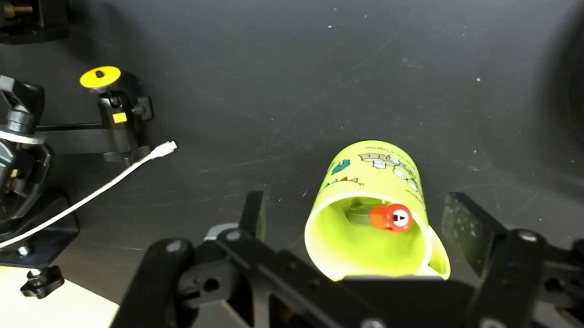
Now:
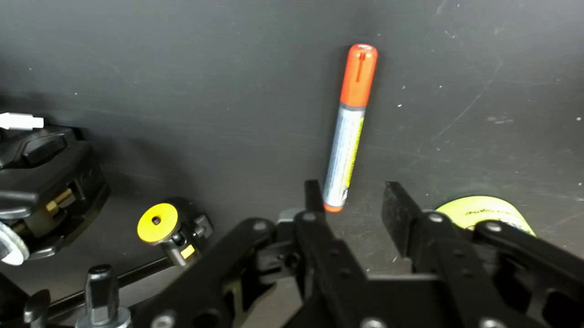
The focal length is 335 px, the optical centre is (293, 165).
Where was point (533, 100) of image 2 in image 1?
[441, 50]
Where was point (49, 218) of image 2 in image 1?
[3, 17]
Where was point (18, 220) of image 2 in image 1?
out of view
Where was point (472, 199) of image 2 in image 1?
[380, 142]
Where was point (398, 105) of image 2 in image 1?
[329, 26]
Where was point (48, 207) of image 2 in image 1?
[5, 8]
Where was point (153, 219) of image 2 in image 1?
[97, 72]
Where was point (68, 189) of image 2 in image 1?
[30, 7]
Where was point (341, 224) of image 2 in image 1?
[263, 140]
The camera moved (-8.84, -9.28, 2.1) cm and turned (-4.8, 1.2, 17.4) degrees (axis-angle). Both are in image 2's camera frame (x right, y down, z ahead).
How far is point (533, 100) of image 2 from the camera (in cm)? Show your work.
In image 1: (441, 50)
Lens distortion: small
Without the rotation = (441, 50) rotated by (4.8, -1.2, -17.4) degrees = (392, -21)
Disparity in x = 392 - 533 = -141 px
Pixels from centre = 392 - 293 = 99 px
Depth = (focal length * move right - pixels from centre * move ahead) / disparity = (335 * (-8.84) - 99 * 2.1) / (-141) = (-2961.4 - 207.9) / (-141) = -3169.3 / (-141) = 22.5 cm
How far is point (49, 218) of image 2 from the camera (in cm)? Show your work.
In image 1: (3, 17)
Lens distortion: small
Without the rotation = (3, 17) rotated by (4.8, -1.2, -17.4) degrees = (-56, 81)
Disparity in y = 81 - 218 = -137 px
Pixels from centre = 81 - 165 = -84 px
Depth = (focal length * move down - pixels from centre * move ahead) / disparity = (335 * (-9.28) - (-84) * 2.1) / (-137) = (-3108.8 - (-176.4)) / (-137) = -2932.4 / (-137) = 21.4 cm
